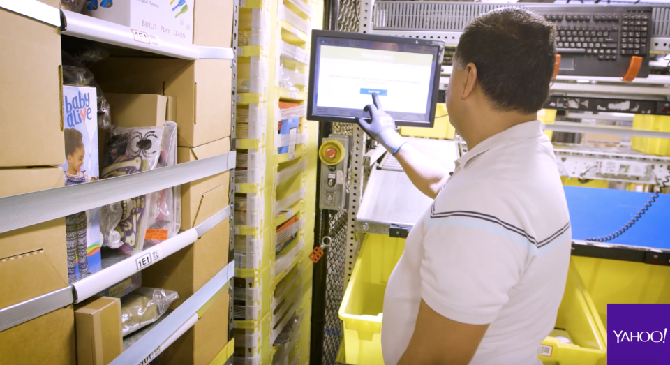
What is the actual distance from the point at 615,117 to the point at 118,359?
5441mm

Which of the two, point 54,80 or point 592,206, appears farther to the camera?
point 592,206

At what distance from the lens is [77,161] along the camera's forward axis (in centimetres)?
93

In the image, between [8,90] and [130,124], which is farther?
[130,124]

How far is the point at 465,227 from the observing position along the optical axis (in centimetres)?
86

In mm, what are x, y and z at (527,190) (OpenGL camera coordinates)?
(432, -19, -909)

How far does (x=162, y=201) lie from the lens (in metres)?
1.25

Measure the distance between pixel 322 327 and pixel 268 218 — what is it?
0.82 metres

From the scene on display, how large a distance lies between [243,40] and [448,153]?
1567 mm

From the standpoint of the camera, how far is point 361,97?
175 cm

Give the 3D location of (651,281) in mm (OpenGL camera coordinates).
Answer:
(1420, -445, -1813)

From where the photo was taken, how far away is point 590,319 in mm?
1515

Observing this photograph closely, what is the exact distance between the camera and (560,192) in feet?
3.29

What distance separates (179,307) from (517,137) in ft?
3.60

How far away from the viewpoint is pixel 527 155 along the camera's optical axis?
0.97m

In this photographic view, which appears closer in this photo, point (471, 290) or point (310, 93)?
point (471, 290)

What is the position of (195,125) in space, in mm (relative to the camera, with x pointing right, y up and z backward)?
(-446, 180, -1287)

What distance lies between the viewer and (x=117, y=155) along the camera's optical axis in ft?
3.73

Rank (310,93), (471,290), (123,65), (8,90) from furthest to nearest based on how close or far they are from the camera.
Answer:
(310,93), (123,65), (471,290), (8,90)

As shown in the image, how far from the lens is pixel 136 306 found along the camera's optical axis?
1217 millimetres

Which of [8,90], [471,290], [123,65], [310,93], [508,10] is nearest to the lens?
[8,90]

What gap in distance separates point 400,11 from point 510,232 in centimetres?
142

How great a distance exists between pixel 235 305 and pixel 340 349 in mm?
530
